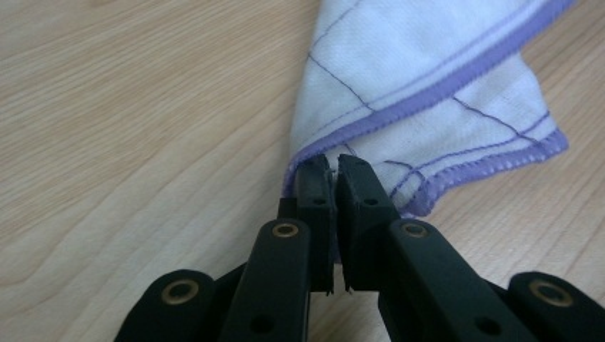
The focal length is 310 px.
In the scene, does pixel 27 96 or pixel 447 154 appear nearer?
pixel 447 154

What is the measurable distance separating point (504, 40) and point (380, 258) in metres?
0.109

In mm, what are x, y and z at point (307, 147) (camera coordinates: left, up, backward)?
(-2, 8, -103)

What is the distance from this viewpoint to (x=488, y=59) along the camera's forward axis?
116 mm

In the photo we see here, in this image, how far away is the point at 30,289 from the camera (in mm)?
102

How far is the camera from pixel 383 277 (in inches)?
3.03

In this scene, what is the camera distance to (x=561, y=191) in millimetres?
115

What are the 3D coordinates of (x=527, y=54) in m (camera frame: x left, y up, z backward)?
(-0.103, 0.053, -0.140)

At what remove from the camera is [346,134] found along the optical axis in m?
0.104

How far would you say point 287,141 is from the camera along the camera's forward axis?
12.0 centimetres

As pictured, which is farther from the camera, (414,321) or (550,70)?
(550,70)

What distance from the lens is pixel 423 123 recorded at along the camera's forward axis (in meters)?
0.107

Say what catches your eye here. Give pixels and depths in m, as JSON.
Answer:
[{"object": "cloth", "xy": [428, 86], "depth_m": 0.112}]

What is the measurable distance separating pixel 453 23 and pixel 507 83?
40 mm

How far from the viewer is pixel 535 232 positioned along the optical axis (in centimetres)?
10.9

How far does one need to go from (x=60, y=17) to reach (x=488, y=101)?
0.635ft

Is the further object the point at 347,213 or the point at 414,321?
the point at 347,213

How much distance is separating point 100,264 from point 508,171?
0.484ft
